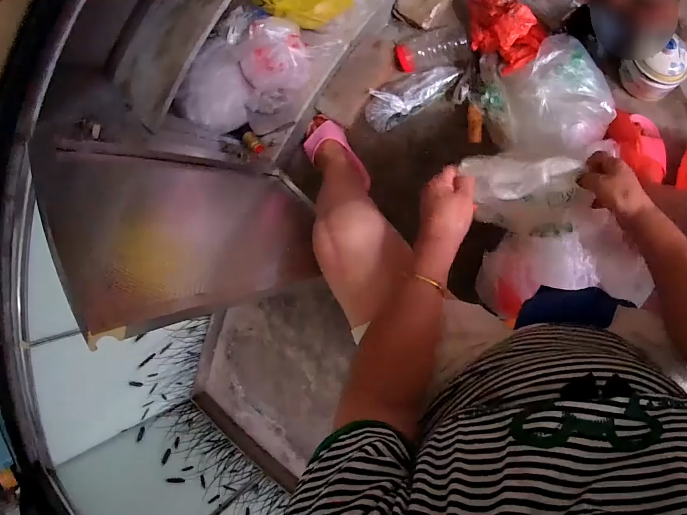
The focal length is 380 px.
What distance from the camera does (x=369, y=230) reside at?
1.637 ft

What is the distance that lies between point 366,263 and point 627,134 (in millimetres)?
580

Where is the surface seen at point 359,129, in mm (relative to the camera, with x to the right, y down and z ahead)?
(26, -313, 906)

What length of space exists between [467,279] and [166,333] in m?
0.728

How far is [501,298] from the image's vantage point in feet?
2.224

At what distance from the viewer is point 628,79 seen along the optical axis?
1.913 feet

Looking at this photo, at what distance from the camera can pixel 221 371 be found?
1.180m

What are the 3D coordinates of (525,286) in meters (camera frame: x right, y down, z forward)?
(0.338, 0.053, 0.657)

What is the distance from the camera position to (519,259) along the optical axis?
0.668 metres

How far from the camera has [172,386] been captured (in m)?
1.001

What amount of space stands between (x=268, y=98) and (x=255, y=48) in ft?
0.466

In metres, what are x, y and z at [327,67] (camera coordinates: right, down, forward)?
(-0.065, -0.436, 0.819)

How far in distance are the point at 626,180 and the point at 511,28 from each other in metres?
0.480

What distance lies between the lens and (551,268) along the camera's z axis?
634 mm

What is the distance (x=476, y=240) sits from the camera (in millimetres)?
730

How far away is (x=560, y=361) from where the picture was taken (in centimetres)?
31.3
